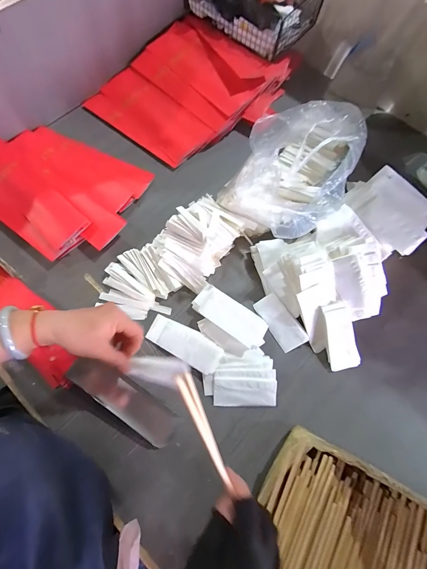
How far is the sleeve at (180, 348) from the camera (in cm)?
45.6
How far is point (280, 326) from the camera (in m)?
0.46
